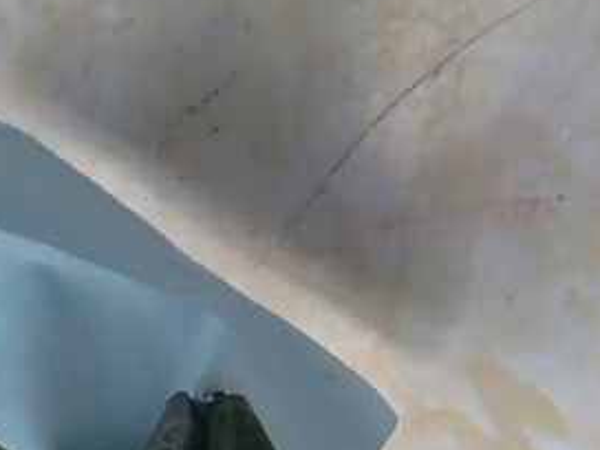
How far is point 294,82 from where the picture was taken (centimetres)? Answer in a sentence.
I'd say 21.6 centimetres.
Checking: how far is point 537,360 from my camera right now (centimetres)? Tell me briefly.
Somewhere near 21.6 centimetres.
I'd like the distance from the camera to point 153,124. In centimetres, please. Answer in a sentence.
It's roughly 23.0 centimetres from the lens.
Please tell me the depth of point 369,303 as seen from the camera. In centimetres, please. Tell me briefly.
Close to 22.5 centimetres.
